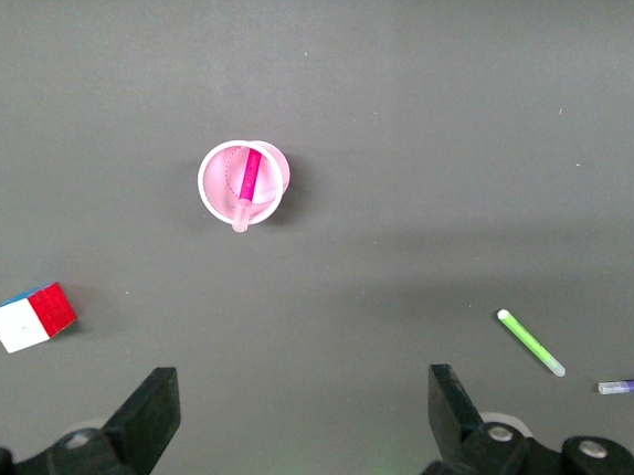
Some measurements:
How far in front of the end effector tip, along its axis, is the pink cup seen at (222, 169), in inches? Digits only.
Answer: 14.5
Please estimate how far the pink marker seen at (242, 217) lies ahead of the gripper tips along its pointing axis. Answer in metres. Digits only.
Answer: 0.290
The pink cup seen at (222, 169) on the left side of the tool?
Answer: Yes
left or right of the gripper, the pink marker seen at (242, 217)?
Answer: left
